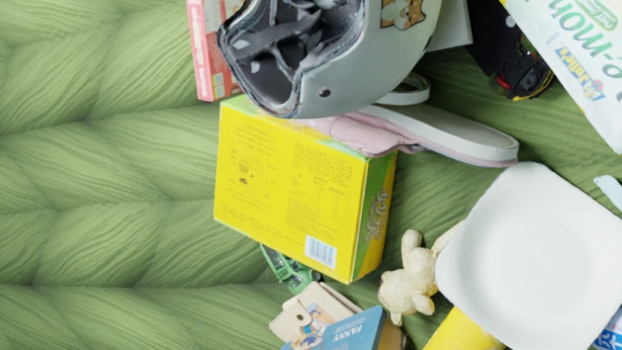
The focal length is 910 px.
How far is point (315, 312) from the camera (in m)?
1.082
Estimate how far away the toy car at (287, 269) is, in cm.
110.2
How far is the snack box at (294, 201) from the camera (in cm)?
103.3
